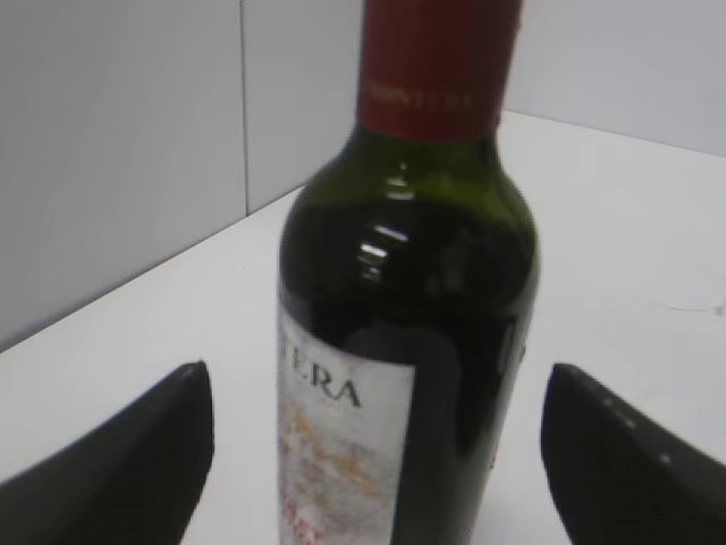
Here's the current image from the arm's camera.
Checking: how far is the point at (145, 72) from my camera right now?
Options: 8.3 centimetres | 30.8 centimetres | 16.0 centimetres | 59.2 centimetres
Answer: 30.8 centimetres
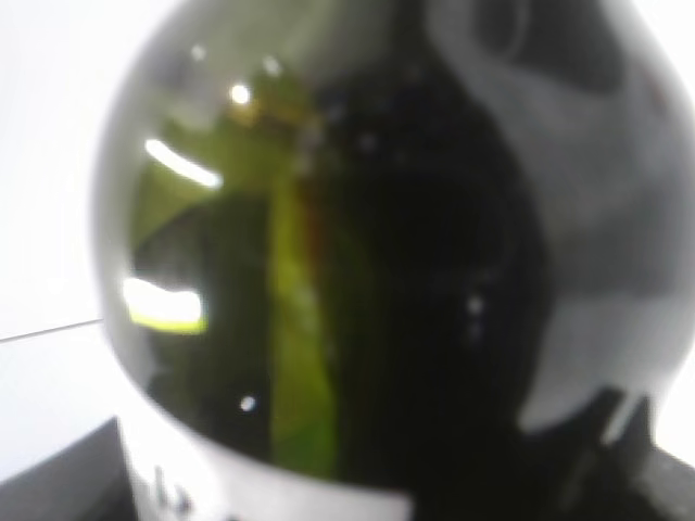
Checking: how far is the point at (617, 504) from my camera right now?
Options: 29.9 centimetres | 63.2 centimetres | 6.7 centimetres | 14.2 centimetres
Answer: 6.7 centimetres
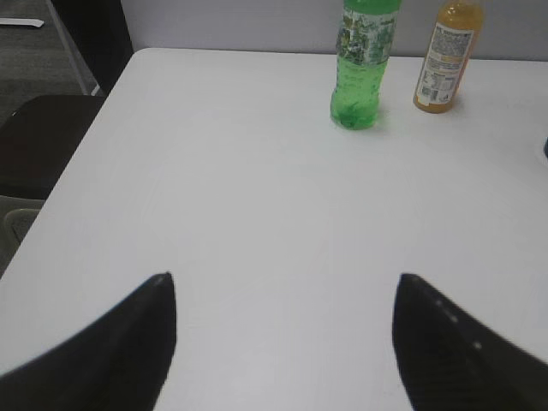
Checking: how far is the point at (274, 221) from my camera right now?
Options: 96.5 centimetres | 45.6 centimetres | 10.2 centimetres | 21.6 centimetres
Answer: 45.6 centimetres
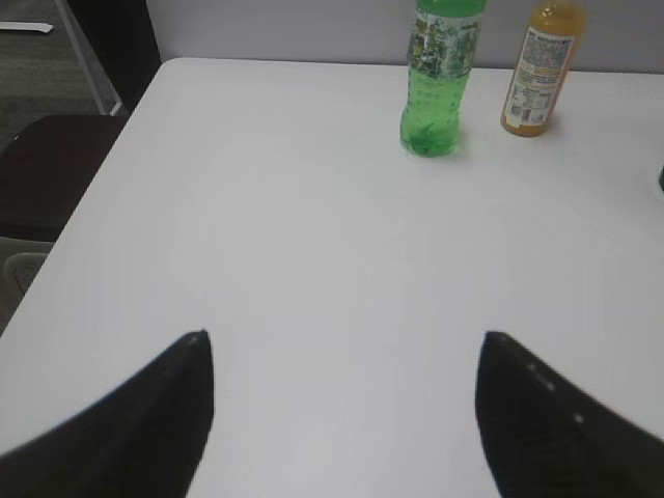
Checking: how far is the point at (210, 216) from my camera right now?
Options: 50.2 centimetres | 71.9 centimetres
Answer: 50.2 centimetres
